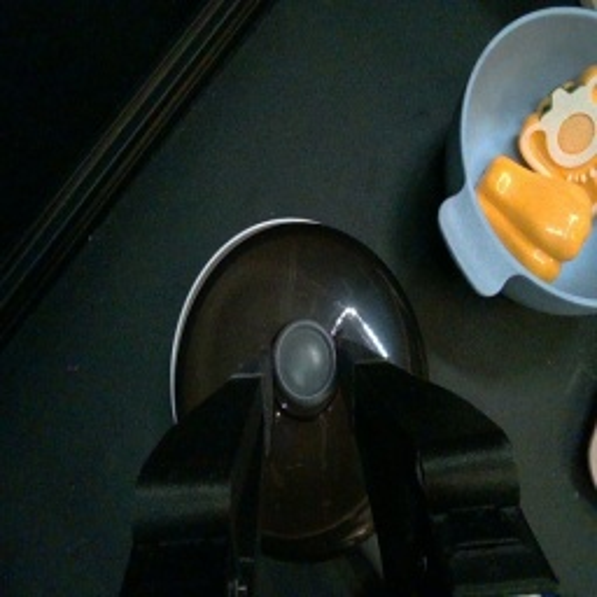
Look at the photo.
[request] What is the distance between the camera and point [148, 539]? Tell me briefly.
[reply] The depth is 6.9 centimeters.
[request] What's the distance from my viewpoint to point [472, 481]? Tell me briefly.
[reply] Estimated at 7.1 centimeters.
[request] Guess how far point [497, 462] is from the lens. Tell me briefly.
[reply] 7.2 centimeters.
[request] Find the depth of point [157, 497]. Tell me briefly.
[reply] About 7.0 centimeters from the camera.
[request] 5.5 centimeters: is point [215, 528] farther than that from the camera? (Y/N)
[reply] Y
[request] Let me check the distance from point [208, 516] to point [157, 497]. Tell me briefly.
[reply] Approximately 1.0 centimeters.
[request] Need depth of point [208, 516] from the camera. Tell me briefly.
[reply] I'd say 6.9 centimeters.
